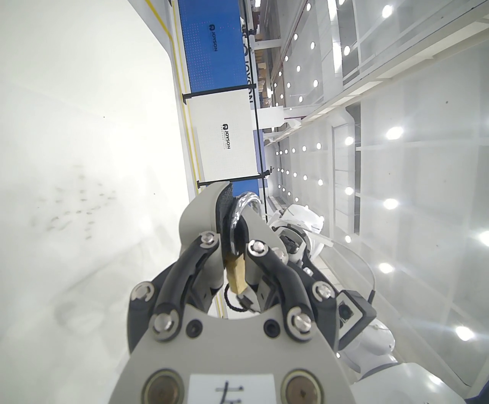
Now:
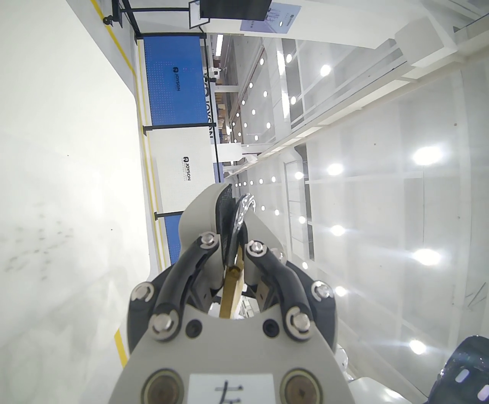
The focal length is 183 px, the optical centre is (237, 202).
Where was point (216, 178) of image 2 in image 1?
[256, 146]
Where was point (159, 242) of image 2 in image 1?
hidden
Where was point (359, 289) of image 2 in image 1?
[407, 268]
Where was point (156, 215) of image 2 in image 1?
[198, 183]
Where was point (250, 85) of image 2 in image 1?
[295, 36]
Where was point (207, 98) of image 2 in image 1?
[246, 57]
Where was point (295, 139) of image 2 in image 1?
[347, 98]
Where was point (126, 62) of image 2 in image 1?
[161, 27]
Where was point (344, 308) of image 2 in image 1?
[388, 286]
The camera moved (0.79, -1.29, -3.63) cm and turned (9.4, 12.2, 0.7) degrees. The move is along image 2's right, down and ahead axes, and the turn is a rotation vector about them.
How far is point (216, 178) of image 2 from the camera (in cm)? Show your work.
In image 1: (256, 146)
Lens distortion: small
Corrected for the turn = (256, 146) rotated by (-9.4, -12.2, -0.7) degrees = (216, 178)
Disparity in x = 216 - 216 = 0 px, too small to triangulate
Depth by eye ≈ 326.6 cm
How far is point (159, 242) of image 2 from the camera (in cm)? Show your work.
In image 1: hidden, so can't triangulate
Depth by eye ≈ 306.4 cm
